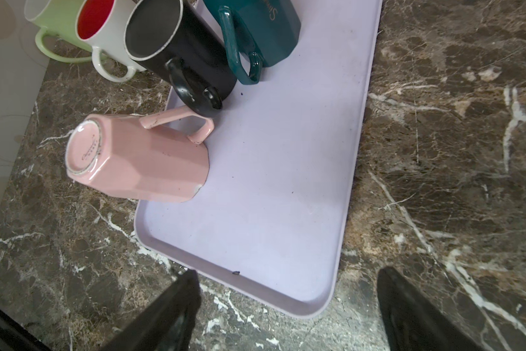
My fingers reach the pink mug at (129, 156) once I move 13.9 cm to the left, 0.3 cm up and 10.8 cm forward.
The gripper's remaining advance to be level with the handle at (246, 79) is 18.8 cm.
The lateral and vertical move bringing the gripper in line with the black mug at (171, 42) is 10.8 cm to the left and 8.7 cm up.
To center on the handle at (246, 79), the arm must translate left.
